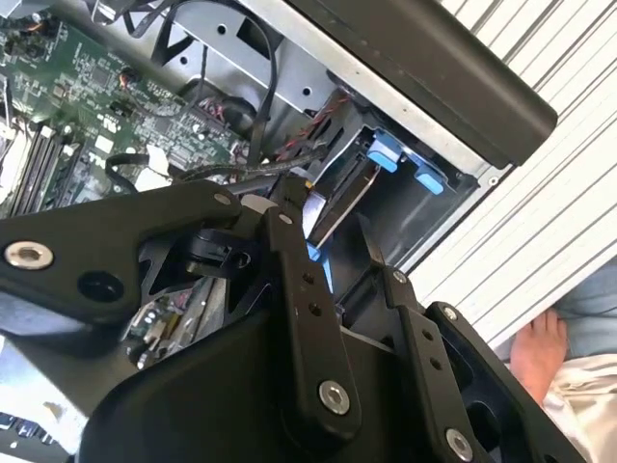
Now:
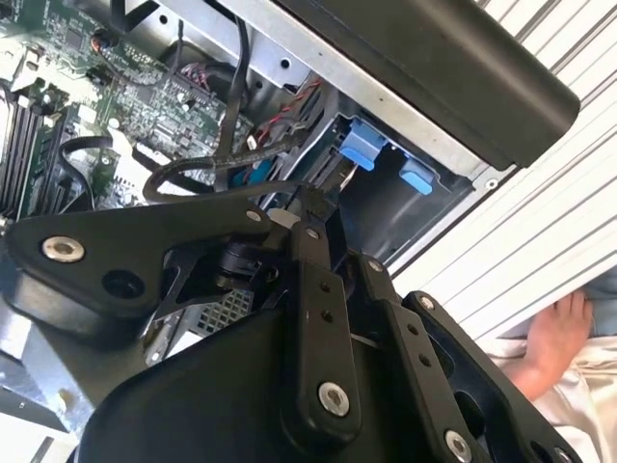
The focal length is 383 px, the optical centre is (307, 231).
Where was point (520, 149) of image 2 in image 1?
[514, 149]
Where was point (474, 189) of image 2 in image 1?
[479, 186]
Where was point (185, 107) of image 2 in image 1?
[201, 137]
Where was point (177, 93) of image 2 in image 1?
[193, 124]
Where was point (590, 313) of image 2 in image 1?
[565, 333]
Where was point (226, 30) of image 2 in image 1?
[257, 63]
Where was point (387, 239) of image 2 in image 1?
[398, 242]
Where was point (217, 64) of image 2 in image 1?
[233, 98]
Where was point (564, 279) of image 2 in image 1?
[542, 293]
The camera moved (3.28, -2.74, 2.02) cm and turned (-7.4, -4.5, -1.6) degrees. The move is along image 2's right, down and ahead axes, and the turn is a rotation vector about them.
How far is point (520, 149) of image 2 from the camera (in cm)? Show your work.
Same point in image 1: (514, 149)
Lens distortion: small
Corrected for the turn = (514, 149) rotated by (7.4, 4.5, 1.6) degrees = (567, 97)
Disparity in y = 97 − 149 = -52 px
Pixels from centre = 97 − 231 = -134 px
Depth = (focal length × move down − pixels from centre × move ahead) / disparity = (383 × (-2.74) − (-134) × 2.02) / (-52) = (-1049.42 − (-270.68)) / (-52) = -778.74 / (-52) = 15.0 cm
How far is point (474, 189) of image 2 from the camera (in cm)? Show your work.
Same point in image 1: (479, 186)
Lens distortion: small
Corrected for the turn = (479, 186) rotated by (7.4, 4.5, 1.6) degrees = (523, 137)
Disparity in y = 137 − 189 = -52 px
Pixels from centre = 137 − 231 = -94 px
Depth = (focal length × move down − pixels from centre × move ahead) / disparity = (383 × (-2.74) − (-94) × 2.02) / (-52) = (-1049.42 − (-189.88)) / (-52) = -859.54 / (-52) = 16.5 cm
